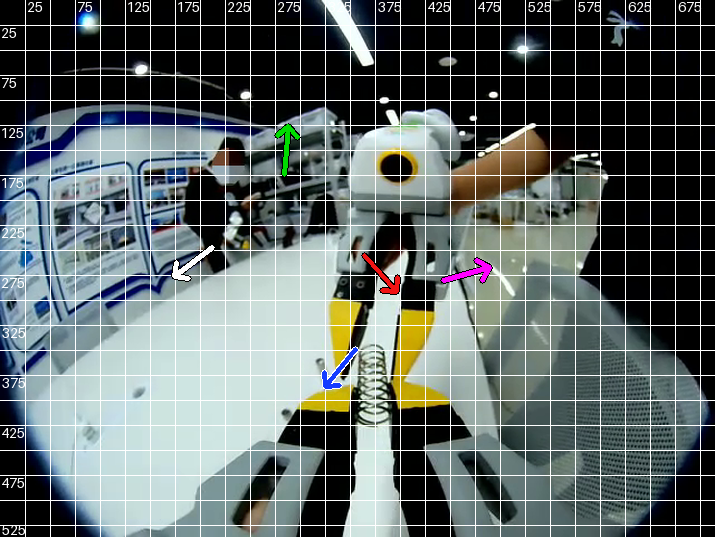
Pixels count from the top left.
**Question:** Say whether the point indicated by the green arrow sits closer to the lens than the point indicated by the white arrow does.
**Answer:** No.

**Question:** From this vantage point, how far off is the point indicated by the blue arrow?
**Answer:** 1.0 ft.

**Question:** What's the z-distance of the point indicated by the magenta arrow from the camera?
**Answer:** 8.7 ft.

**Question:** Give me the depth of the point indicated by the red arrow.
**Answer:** 2.0 ft.

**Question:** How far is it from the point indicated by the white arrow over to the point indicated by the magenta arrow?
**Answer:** 11.6 ft.

